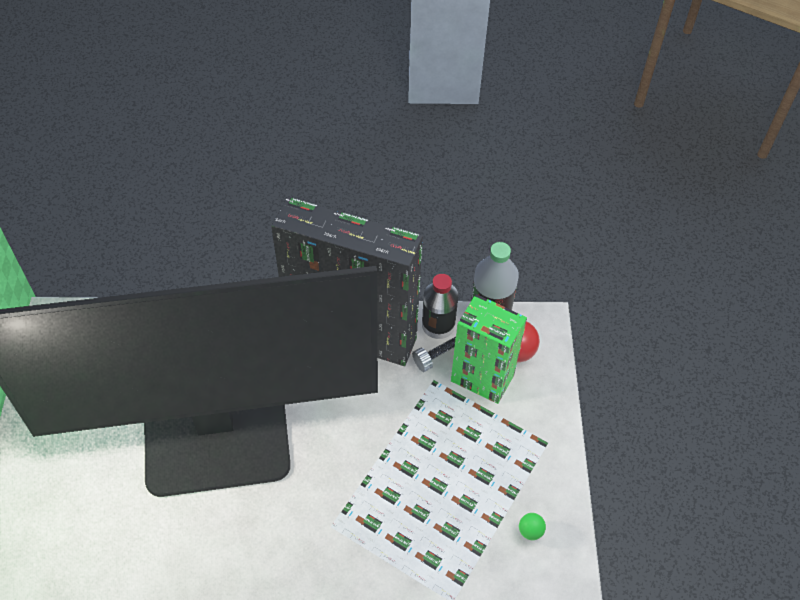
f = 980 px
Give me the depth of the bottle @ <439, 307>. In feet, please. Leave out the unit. 5.1
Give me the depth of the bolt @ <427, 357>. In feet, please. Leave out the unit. 5.2
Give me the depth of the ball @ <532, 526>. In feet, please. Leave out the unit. 4.7
